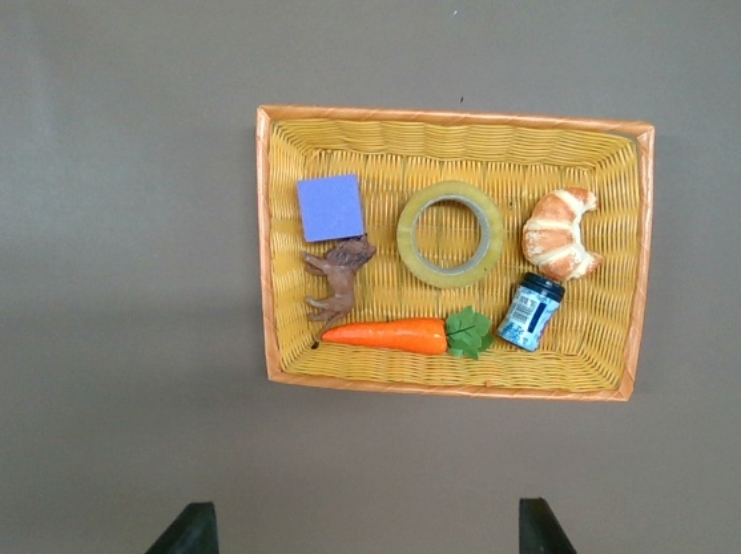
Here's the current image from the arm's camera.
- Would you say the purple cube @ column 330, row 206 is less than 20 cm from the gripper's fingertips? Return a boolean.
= False
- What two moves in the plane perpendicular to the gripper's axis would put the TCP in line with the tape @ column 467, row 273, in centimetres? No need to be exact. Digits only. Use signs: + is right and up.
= (8, 7)
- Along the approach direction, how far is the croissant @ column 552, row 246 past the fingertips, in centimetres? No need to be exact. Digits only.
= 39
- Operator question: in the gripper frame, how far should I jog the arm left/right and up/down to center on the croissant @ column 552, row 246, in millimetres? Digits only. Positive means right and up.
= (171, 94)
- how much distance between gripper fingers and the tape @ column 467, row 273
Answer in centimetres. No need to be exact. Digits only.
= 40
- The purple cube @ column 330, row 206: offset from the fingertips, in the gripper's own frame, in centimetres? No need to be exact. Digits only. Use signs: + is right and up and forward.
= (-6, 13, 37)
